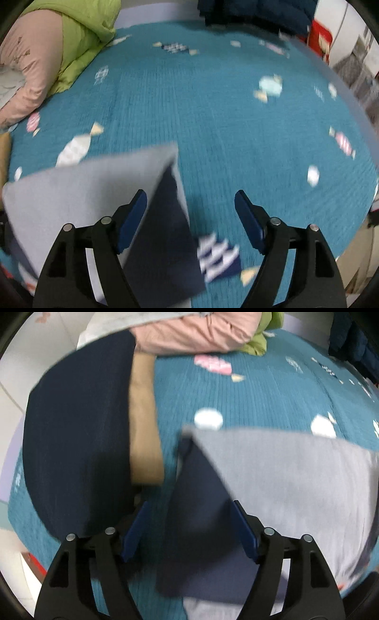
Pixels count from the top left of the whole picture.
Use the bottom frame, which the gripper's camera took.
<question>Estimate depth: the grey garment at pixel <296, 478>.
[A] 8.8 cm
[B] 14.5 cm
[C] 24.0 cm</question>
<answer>B</answer>
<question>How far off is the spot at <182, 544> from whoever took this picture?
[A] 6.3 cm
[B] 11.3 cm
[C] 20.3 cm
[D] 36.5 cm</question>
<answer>B</answer>
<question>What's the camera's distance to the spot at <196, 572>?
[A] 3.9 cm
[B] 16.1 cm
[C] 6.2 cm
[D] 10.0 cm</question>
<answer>D</answer>
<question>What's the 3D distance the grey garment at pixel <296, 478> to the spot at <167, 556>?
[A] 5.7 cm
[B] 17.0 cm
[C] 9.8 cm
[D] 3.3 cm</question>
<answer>B</answer>
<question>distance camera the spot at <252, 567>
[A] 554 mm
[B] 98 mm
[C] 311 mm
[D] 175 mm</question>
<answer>B</answer>
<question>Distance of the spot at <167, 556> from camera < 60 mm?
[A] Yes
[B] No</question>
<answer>B</answer>
